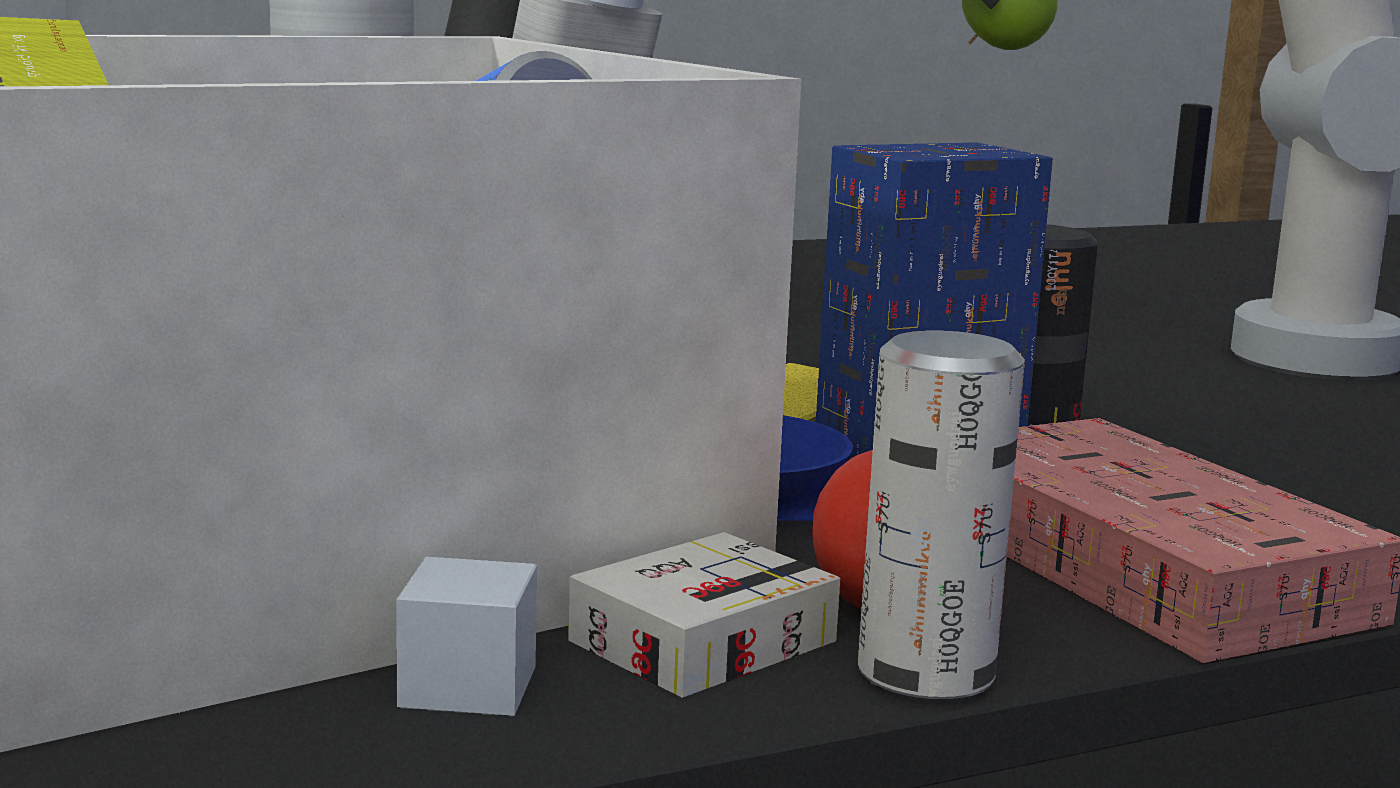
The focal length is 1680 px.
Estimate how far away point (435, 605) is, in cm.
60.1
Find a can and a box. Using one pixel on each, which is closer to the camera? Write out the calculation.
Can: pixel (939, 514), depth ≈ 61.1 cm
Box: pixel (926, 261), depth ≈ 84.4 cm
Comparison: 61.1 < 84.4
Closer to the camera: can
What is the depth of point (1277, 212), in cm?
394.6
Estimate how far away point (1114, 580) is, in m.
0.722
